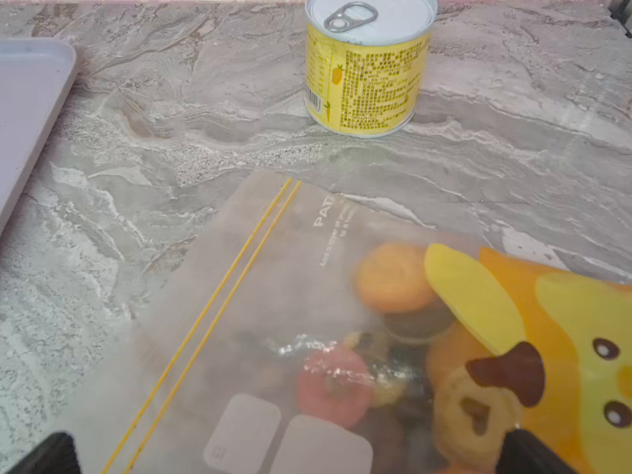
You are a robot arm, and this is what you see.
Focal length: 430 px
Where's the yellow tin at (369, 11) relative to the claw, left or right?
I'd say right.
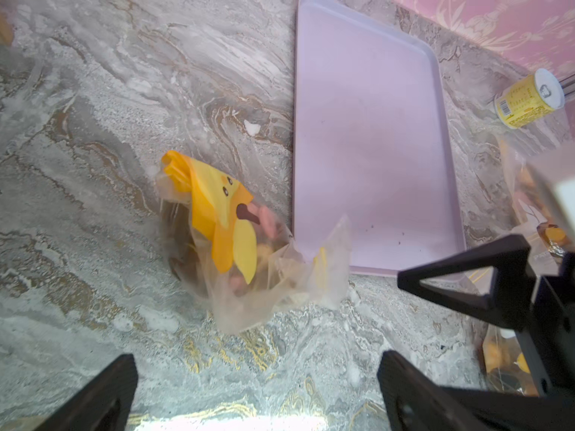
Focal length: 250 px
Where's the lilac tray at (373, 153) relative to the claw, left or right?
I'd say right.
